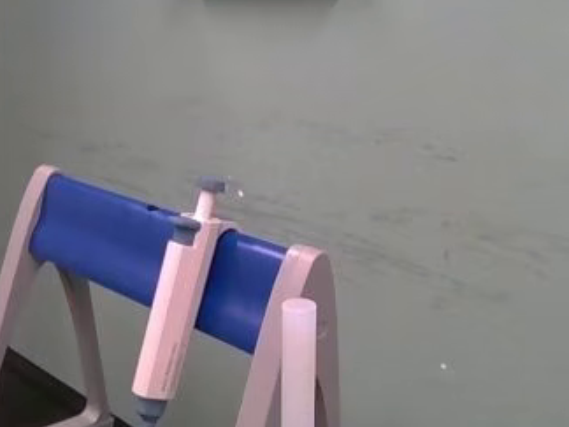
From the look of it, the surface at (132, 111) is 1.043 m from the camera.
The distance between the lens and the surface at (139, 318) is 1.070 m.
In camera coordinates, the surface at (336, 155) has a depth of 0.829 m.
In this image, the depth of the surface at (506, 194) is roughly 0.710 m.
Taking the surface at (413, 71) as the reference, the surface at (93, 129) is farther away by 0.351 m.
The direct distance between the surface at (132, 111) and the surface at (93, 129) works out to 0.102 m.
